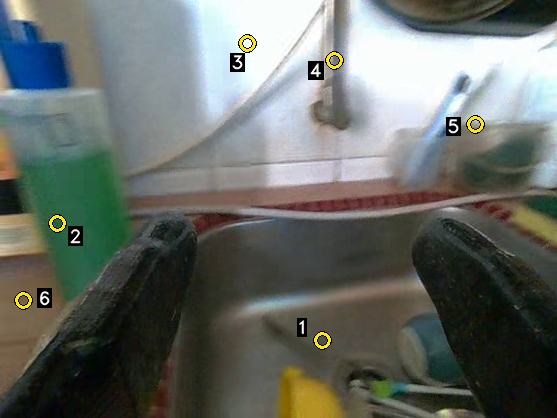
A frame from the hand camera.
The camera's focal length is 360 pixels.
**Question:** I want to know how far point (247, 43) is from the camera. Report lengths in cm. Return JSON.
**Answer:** {"estimate_cm": 43.5}

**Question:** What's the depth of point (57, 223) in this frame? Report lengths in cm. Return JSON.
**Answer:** {"estimate_cm": 22.3}

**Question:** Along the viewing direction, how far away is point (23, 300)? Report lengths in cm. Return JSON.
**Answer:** {"estimate_cm": 29.1}

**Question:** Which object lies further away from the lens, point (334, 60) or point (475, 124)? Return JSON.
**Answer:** {"estimate": "point (475, 124)"}

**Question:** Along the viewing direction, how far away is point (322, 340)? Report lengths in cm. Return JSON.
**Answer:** {"estimate_cm": 46.1}

